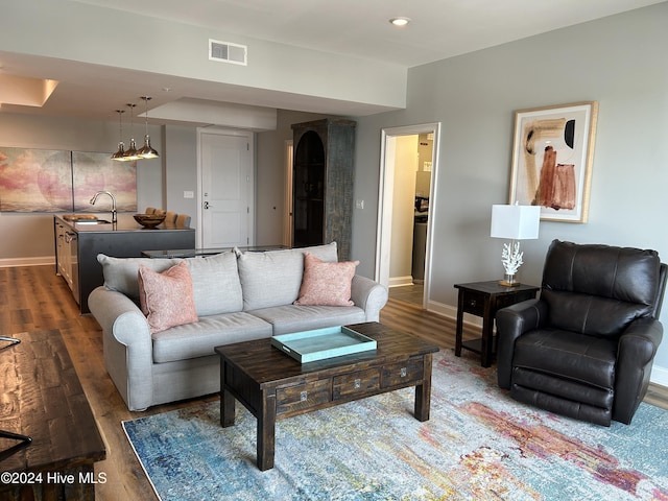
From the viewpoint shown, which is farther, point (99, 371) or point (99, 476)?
point (99, 371)

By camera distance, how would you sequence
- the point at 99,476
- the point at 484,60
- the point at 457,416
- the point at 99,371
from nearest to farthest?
the point at 99,476
the point at 457,416
the point at 99,371
the point at 484,60

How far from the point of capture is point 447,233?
17.6 feet

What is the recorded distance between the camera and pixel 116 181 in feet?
26.7

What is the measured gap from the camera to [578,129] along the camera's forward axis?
4.08 metres

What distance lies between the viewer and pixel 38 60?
383 centimetres

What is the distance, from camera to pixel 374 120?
6.22 m

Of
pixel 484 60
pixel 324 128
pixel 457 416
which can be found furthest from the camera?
pixel 324 128

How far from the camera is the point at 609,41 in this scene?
388 centimetres

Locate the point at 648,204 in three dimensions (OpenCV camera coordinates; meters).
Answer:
(2.35, -0.35, 3.69)

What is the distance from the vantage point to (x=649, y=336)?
290cm

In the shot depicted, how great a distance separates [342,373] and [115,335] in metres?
1.33

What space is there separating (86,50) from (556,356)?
159 inches

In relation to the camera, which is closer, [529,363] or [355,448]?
[355,448]

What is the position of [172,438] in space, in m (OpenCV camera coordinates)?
(-0.87, 1.02, 2.68)

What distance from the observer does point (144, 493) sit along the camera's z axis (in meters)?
2.21

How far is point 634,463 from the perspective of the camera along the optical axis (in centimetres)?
257

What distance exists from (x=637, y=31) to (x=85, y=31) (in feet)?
13.7

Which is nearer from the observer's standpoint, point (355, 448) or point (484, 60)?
point (355, 448)

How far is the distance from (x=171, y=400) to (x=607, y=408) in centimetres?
263

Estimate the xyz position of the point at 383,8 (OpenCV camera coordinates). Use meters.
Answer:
(0.38, -1.85, 3.79)

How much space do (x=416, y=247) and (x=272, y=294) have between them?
3.79 metres

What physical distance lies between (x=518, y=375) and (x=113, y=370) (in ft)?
8.77
